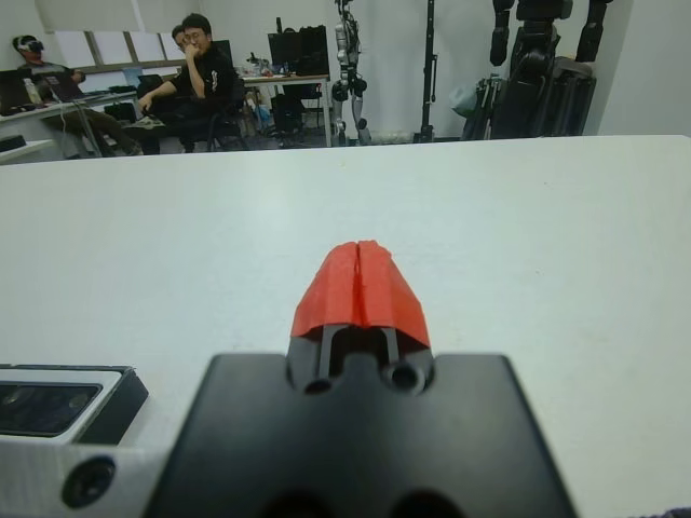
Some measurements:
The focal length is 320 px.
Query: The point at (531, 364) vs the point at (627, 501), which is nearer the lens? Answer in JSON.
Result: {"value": "point at (627, 501)"}
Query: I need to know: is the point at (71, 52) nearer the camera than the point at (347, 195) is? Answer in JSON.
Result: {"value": false}
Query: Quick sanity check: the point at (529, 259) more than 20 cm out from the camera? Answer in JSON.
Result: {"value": true}
